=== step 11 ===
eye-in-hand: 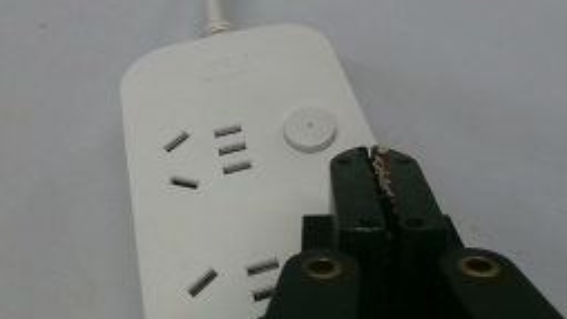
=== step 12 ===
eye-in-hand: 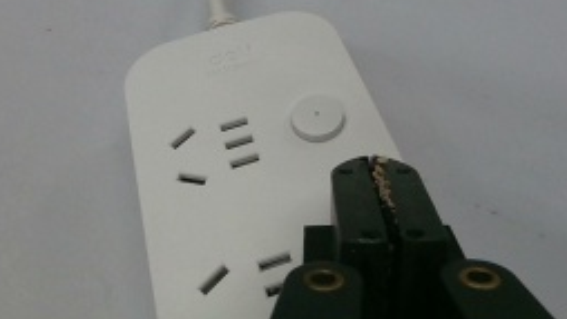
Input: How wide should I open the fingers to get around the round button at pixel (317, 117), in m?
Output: 0.014 meters.
